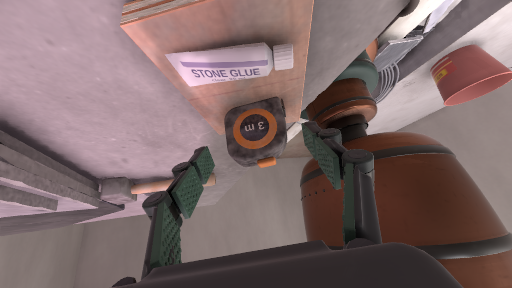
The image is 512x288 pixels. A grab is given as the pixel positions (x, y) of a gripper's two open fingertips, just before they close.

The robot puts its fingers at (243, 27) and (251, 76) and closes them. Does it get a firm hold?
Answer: Yes

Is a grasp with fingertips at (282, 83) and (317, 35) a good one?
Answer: No

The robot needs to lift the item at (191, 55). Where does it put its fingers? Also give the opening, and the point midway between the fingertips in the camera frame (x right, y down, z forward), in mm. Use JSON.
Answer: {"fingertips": [[226, 29], [243, 81]], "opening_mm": 51, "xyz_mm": [-16, -67, 144]}

